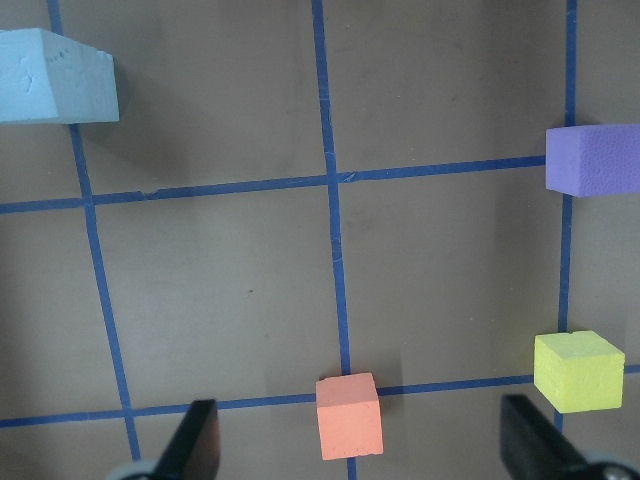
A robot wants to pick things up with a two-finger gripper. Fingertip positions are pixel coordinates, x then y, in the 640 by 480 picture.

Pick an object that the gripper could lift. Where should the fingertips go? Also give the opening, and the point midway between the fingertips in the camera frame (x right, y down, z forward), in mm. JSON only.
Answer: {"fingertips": [[309, 418], [388, 408]], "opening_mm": 82, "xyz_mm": [28, 180, 482]}

